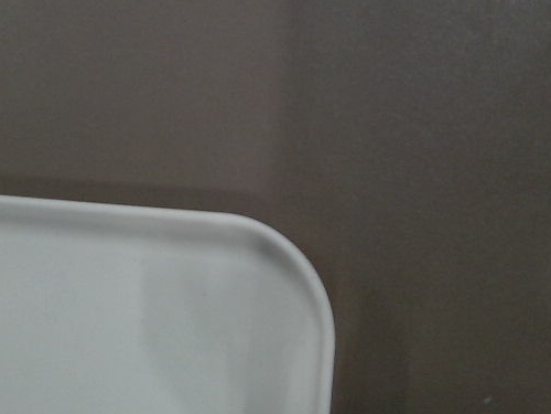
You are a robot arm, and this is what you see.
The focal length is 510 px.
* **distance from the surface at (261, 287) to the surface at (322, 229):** 2.7 cm
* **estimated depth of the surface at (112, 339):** 17.2 cm
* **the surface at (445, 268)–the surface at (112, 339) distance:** 11.0 cm
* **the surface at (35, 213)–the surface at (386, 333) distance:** 12.7 cm
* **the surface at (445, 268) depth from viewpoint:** 14.7 cm
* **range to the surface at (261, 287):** 16.2 cm
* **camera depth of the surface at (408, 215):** 15.0 cm
